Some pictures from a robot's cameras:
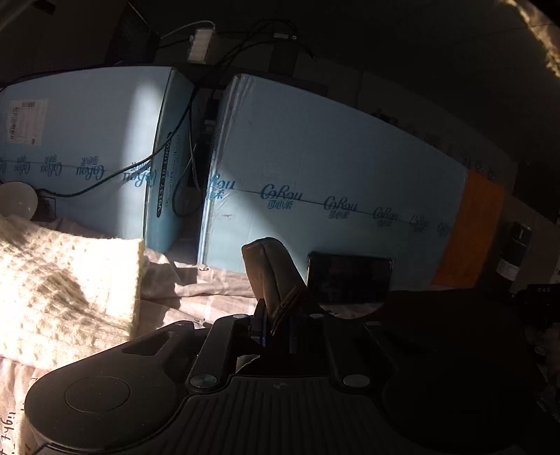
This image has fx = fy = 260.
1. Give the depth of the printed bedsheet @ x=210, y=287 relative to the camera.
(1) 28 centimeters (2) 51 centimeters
(1)
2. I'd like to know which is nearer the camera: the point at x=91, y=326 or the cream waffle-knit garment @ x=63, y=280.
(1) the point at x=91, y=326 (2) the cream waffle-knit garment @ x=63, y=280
(1)
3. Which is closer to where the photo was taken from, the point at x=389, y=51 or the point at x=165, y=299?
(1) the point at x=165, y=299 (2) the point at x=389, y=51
(1)
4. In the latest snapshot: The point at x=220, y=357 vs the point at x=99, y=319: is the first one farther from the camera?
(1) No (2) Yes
(1)
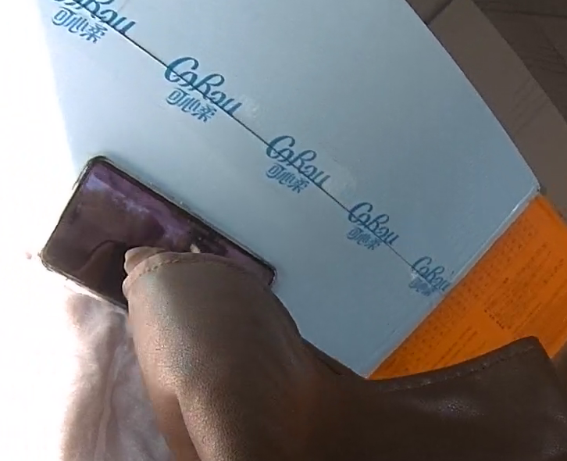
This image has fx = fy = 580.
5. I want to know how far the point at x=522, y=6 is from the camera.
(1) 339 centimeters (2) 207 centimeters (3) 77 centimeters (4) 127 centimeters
(1)
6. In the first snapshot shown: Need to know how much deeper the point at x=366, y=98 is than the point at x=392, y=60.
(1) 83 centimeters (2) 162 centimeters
(1)
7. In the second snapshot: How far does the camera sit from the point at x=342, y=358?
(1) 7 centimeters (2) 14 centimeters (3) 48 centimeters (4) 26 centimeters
(3)
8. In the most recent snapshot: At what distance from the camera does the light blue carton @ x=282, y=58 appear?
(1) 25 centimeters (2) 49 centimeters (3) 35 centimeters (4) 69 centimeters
(3)
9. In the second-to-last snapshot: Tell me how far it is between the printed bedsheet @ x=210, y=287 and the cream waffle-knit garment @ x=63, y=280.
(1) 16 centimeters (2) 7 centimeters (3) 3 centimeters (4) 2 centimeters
(1)
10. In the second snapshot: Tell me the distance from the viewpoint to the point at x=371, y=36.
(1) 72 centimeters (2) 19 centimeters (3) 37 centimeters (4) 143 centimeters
(3)
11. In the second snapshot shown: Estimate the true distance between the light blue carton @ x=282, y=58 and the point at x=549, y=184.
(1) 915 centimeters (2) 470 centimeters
(2)
